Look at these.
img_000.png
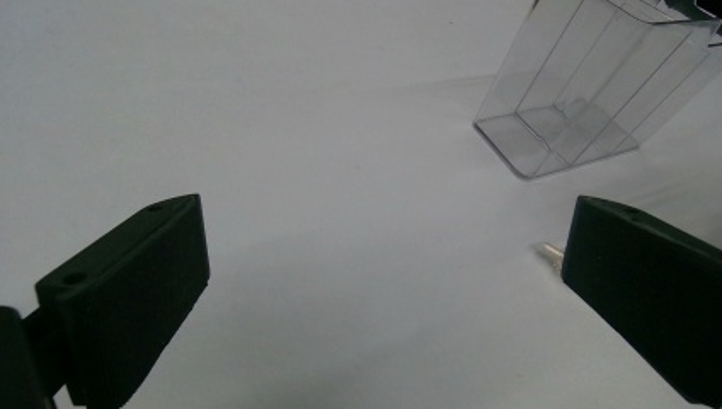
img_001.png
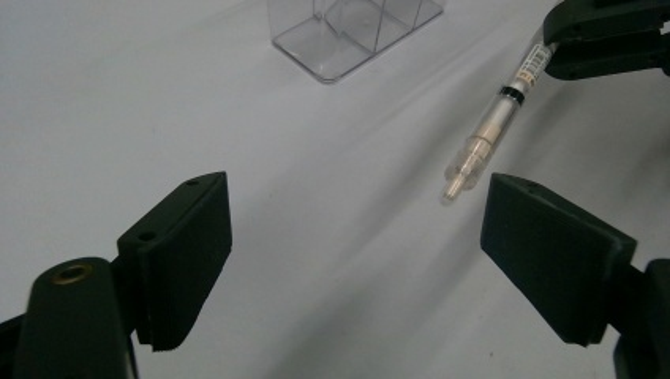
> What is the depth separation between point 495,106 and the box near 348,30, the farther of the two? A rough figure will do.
78 mm
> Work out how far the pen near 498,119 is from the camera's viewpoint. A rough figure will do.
133 mm
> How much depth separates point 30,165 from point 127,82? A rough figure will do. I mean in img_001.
32 mm
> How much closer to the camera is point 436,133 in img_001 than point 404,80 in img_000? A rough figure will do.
82 mm
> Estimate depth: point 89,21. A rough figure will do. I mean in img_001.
237 mm
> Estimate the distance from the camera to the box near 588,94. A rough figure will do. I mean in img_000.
186 mm
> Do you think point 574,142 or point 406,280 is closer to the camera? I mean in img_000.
point 406,280
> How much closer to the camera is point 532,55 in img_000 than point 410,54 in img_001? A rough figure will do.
31 mm
